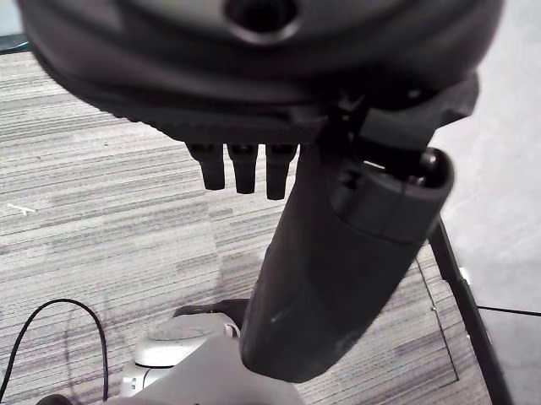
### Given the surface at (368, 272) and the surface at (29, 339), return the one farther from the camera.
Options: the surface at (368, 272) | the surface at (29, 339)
the surface at (29, 339)

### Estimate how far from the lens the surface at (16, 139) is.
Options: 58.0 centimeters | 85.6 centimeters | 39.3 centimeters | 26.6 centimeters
58.0 centimeters

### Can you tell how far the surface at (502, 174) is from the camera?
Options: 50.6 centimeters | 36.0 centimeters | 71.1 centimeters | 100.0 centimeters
50.6 centimeters

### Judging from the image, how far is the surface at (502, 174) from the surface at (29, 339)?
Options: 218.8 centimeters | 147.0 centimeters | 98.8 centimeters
98.8 centimeters

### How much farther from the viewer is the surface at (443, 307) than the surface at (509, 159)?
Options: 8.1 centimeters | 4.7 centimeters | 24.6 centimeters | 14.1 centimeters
14.1 centimeters

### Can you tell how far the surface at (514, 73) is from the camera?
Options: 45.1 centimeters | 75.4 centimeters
45.1 centimeters

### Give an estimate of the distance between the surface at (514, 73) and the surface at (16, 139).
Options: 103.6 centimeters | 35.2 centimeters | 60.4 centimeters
103.6 centimeters

